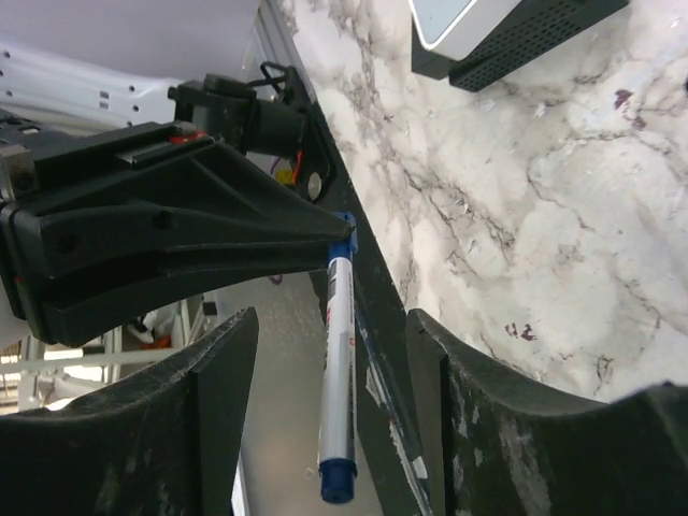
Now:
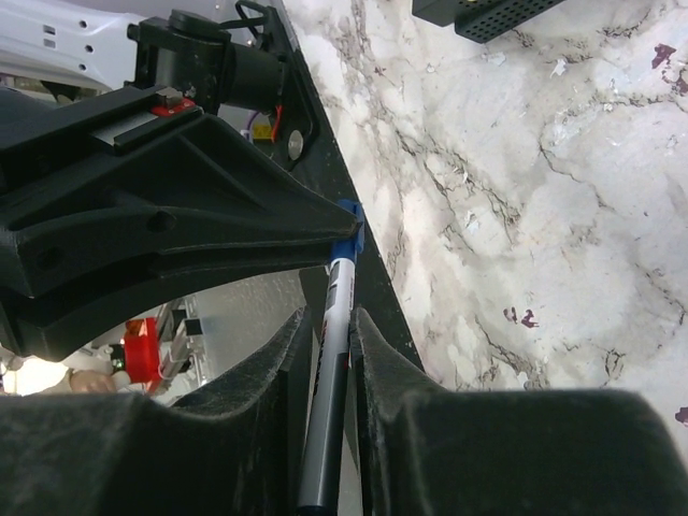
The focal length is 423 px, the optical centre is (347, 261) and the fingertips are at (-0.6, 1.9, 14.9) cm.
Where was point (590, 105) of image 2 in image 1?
[567, 141]
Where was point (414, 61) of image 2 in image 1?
[417, 109]
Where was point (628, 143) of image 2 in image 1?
[601, 172]
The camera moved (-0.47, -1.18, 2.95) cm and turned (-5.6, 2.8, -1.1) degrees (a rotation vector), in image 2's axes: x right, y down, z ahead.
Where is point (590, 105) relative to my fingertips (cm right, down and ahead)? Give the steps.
In image 1: (567, 141)
Lens distortion: small
With the camera's turn undone = (567, 141) rotated by (5.6, -2.8, 1.1) degrees = (551, 103)
Disparity in x = 551 − 590 = -39 px
Pixels from centre = 551 − 347 = 204 px
Depth = (focal length × move right − pixels from centre × move ahead) / disparity = (423 × (-0.47) − 204 × 2.95) / (-39) = (-198.81 − 601.8) / (-39) = -800.61 / (-39) = 20.5 cm
Right of the camera ≈ 12.0 cm
Down from the camera ≈ -7.6 cm
From the fingertips = (right, down, depth) − fingertips = (12.0, -7.6, 20.5) − (-0.6, 1.9, 14.9) = (12.6, -9.5, 5.6) cm
Is that point where the fingertips would close? no
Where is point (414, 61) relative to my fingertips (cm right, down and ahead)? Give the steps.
In image 1: (417, 109)
Lens distortion: small
With the camera's turn undone = (417, 109) rotated by (5.6, -2.8, 1.1) degrees = (402, 63)
Disparity in x = 402 − 414 = -12 px
Pixels from centre = 402 − 347 = 55 px
Depth = (focal length × move right − pixels from centre × move ahead) / disparity = (423 × (-0.47) − 55 × 2.95) / (-12) = (-198.81 − 162.25) / (-12) = -361.06 / (-12) = 30.1 cm
Right of the camera = (x − centre x) × depth / focal length = (414 − 347) × 30.1 / 423 = 4.8 cm
Down from the camera = (y − centre y) × depth / focal length = (61 − 261) × 30.1 / 423 = -14.2 cm
From the fingertips = (right, down, depth) − fingertips = (4.8, -14.2, 30.1) − (-0.6, 1.9, 14.9) = (5.4, -16.1, 15.2) cm
Is that point where the fingertips would close? no
